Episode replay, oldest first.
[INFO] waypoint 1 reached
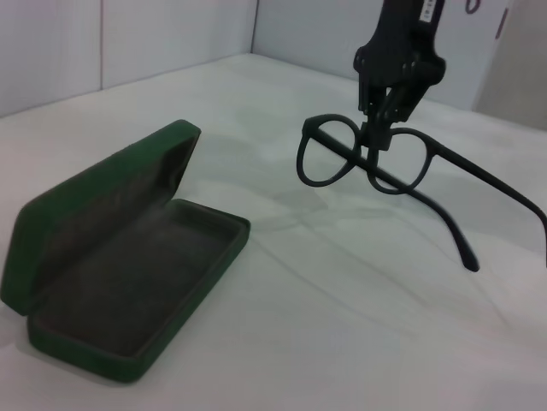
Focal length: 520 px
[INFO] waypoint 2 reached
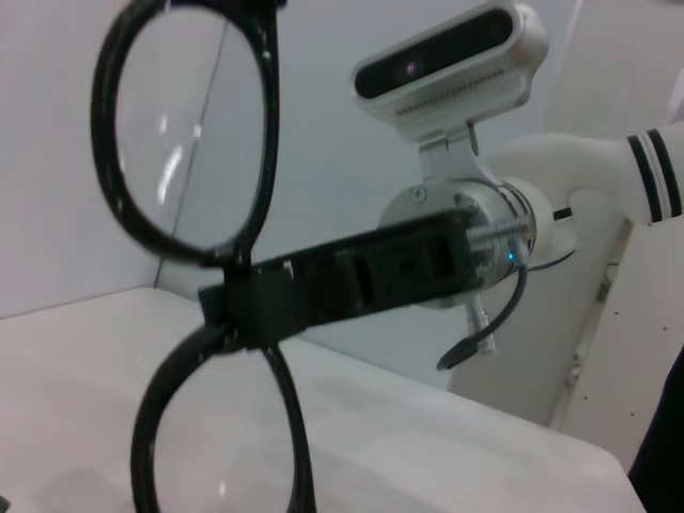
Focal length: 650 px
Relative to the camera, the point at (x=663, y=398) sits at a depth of 1098 millimetres.
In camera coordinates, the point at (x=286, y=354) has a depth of 728 millimetres.
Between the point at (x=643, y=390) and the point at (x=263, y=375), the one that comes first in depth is the point at (x=263, y=375).
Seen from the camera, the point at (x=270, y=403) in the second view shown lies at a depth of 577 millimetres.
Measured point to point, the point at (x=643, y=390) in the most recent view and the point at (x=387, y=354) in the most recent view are 1389 millimetres apart.
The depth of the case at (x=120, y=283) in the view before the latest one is 307 millimetres.
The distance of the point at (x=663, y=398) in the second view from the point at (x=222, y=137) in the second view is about 839 millimetres.
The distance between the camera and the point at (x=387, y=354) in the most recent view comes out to 779 millimetres.
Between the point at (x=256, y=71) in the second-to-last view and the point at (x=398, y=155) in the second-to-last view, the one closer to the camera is the point at (x=398, y=155) in the second-to-last view.
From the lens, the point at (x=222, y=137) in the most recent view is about 802 millimetres away.
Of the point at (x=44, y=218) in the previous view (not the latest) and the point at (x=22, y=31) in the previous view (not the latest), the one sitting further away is the point at (x=22, y=31) in the previous view (not the latest).
